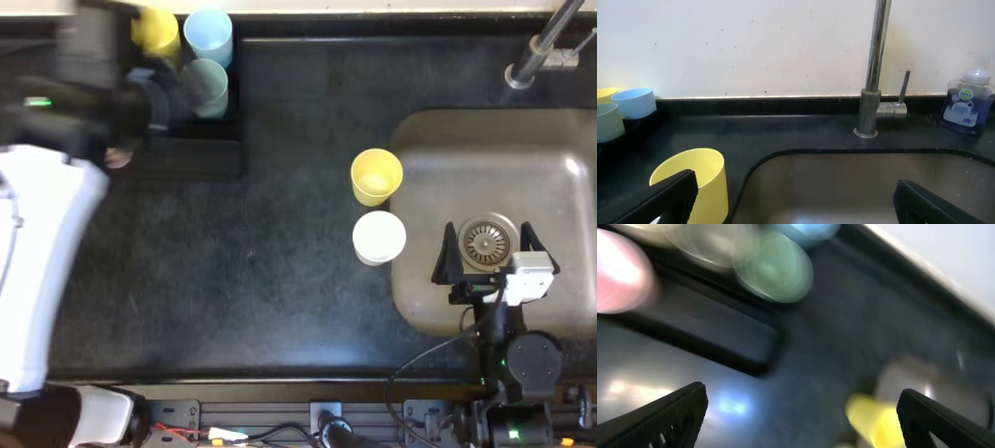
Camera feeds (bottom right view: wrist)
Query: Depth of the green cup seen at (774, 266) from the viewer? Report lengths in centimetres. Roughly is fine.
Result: 31 centimetres
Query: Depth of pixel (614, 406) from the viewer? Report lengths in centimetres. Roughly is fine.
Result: 25 centimetres
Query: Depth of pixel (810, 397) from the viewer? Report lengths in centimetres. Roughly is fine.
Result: 35 centimetres
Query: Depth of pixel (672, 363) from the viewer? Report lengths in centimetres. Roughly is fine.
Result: 27 centimetres
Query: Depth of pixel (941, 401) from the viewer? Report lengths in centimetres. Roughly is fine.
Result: 49 centimetres
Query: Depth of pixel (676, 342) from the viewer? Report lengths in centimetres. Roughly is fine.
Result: 28 centimetres
